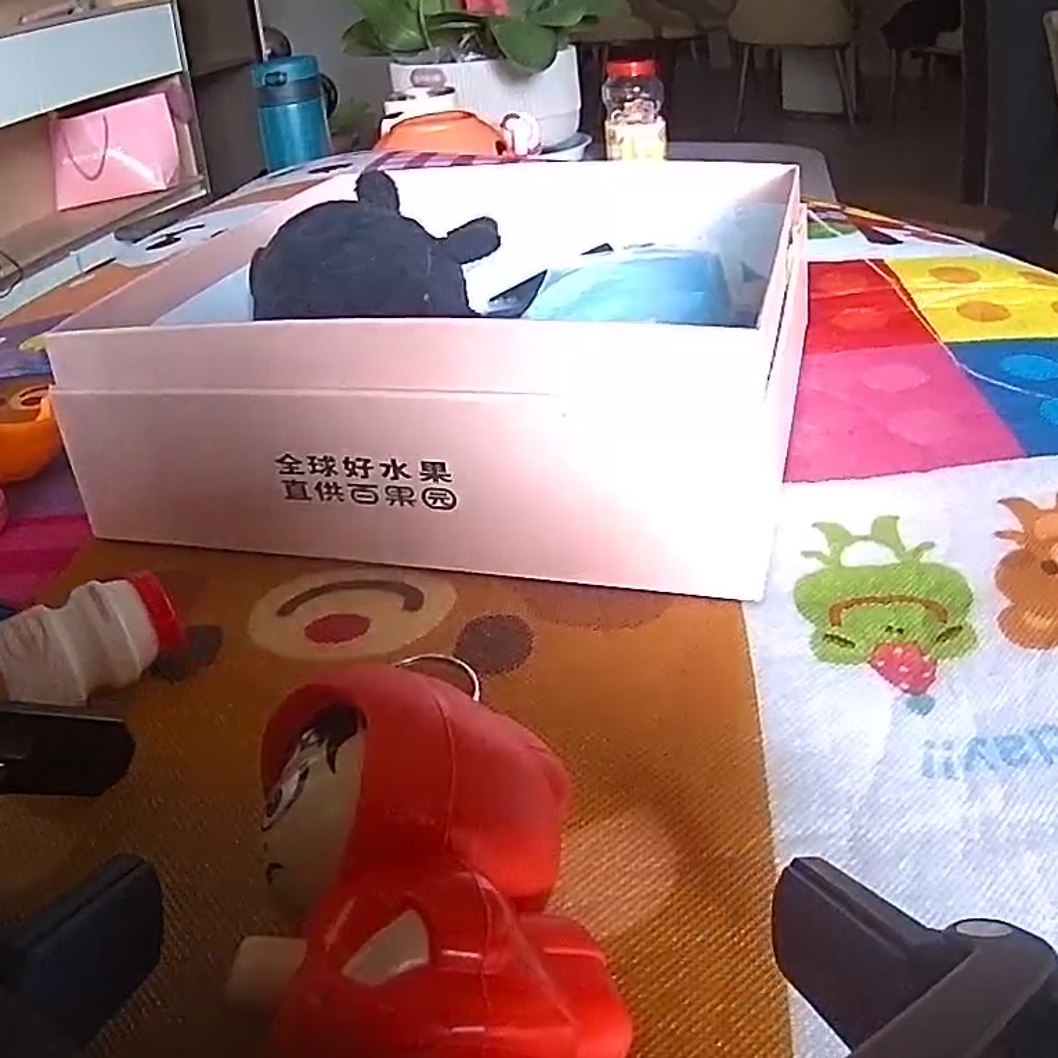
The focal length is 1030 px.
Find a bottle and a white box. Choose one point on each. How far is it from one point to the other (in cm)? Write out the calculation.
Bottle: at (69, 653), depth ≈ 22.0 cm
White box: at (491, 447), depth ≈ 23.8 cm
Gap in the image plane ≈ 10.6 cm
Depth gap = 23.8 − 22.0 = 1.8 cm
Total distance = √(gap in the image plane² + depth gap²) = √(10.6² + 1.8²) = 10.8 cm
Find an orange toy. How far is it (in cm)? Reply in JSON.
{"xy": [7, 428], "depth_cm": 33.7}
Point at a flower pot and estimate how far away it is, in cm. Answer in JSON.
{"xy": [484, 85], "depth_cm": 115.1}
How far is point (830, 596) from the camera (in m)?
0.237
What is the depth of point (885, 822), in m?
0.179
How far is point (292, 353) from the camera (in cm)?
24.3
